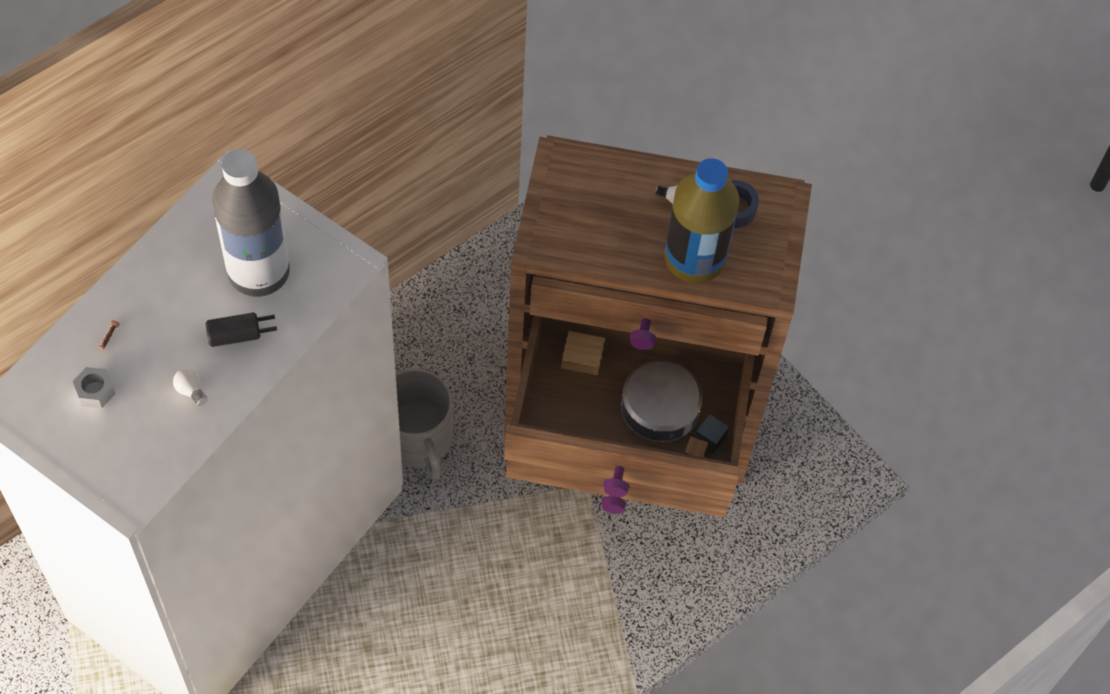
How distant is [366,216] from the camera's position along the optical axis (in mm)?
2653

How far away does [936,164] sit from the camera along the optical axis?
357.3 cm

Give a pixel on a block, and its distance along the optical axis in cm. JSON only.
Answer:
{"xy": [583, 352], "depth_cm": 213.0}

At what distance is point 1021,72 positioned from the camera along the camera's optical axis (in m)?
3.68

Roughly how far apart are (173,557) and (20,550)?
52.4 cm

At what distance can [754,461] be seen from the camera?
7.848ft

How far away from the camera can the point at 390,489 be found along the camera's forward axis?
2315 mm

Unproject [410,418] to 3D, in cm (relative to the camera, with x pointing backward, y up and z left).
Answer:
(-239.7, -8.7, 17.6)

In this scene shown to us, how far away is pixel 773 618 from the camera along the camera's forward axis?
3149 millimetres

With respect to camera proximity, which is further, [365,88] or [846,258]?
[846,258]

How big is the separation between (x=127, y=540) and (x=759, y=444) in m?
0.91

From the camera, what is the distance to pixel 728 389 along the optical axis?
2.14 metres

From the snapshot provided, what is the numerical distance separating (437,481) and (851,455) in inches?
19.85

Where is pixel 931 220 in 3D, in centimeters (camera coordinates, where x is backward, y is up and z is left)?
(-351.6, 22.5, -67.2)

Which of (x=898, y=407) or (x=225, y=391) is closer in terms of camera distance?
(x=225, y=391)

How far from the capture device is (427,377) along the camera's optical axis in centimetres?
234.3

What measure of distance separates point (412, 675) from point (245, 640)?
199 mm

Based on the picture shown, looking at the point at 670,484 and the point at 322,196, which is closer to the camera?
the point at 670,484
